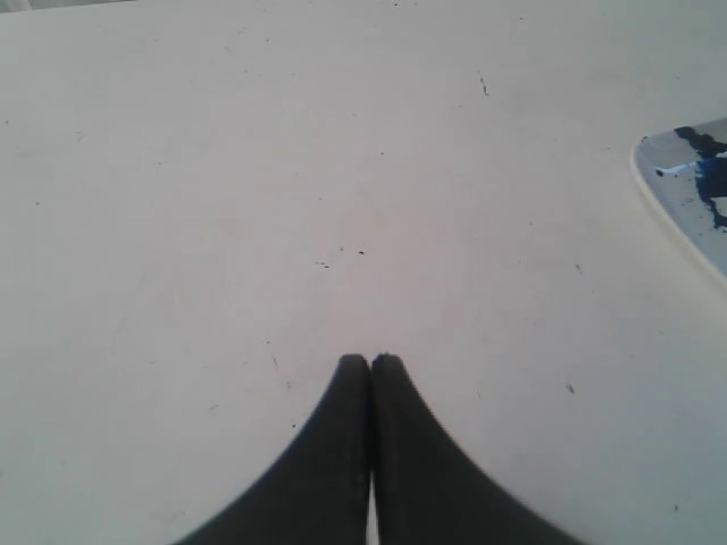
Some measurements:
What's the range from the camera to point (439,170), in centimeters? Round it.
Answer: 37 cm
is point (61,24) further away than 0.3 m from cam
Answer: yes
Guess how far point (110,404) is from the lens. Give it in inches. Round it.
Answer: 10 in
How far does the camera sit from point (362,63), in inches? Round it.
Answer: 19 in
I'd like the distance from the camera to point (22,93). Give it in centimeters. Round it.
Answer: 48 cm
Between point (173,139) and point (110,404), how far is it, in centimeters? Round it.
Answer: 22 cm
